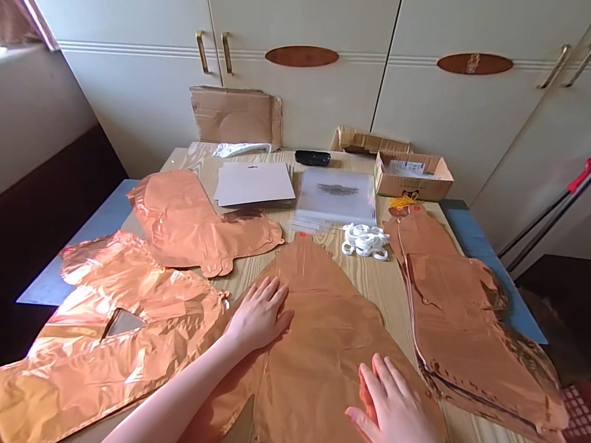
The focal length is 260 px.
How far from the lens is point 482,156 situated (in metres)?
0.908

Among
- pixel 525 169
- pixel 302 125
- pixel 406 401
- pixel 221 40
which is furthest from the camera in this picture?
pixel 525 169

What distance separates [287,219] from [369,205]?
0.230 meters

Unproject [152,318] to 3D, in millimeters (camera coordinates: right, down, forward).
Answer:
(-257, 175, 470)

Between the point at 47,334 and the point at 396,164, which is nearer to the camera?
the point at 47,334

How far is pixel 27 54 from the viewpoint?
834 millimetres

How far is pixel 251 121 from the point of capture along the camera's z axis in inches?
33.25

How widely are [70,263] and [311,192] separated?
0.580 meters

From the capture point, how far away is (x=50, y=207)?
930 mm

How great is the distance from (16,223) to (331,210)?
976 mm

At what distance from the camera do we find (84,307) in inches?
18.90

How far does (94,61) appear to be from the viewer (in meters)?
0.831

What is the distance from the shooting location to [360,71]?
750 millimetres

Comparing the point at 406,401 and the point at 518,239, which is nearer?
the point at 406,401

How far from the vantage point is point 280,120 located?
0.843m

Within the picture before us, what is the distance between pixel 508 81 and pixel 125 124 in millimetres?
1257

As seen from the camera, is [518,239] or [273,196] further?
[518,239]

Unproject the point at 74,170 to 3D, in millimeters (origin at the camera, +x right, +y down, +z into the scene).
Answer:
(-854, -198, 1012)

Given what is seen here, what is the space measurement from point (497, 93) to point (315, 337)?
2.840 ft

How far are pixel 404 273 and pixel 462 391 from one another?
21.8cm

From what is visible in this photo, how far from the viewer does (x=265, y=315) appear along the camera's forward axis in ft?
1.456

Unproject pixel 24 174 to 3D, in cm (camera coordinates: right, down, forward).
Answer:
(-90.5, -15.9, 87.4)

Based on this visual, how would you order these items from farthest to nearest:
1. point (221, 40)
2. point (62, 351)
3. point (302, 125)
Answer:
point (302, 125), point (221, 40), point (62, 351)
